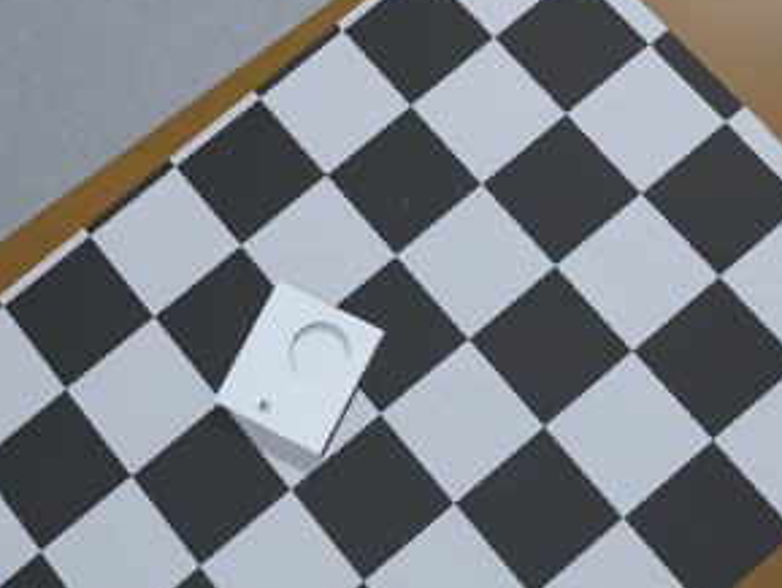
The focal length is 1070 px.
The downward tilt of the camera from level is 75 degrees.
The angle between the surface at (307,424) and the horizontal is 0 degrees.
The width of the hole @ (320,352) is 0.03m.
